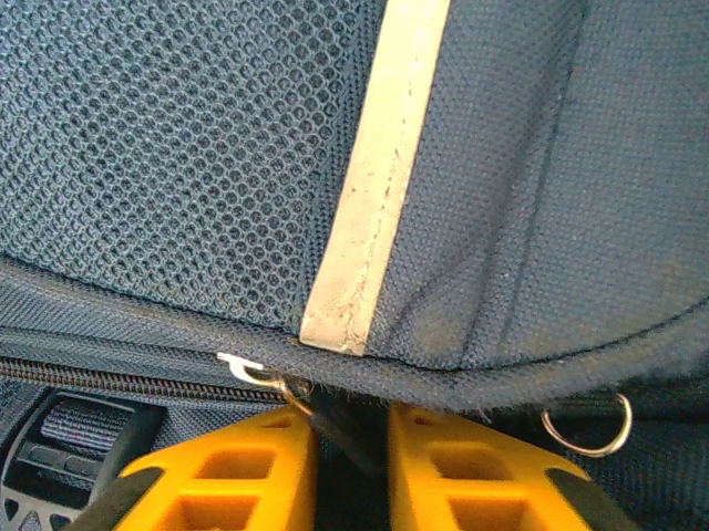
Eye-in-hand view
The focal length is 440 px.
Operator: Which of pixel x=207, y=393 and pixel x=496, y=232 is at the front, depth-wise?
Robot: pixel x=496, y=232
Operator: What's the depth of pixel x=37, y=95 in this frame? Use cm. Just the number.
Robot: 6.8
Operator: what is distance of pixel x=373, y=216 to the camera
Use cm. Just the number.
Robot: 6.5
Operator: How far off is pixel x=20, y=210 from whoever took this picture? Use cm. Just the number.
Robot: 6.9
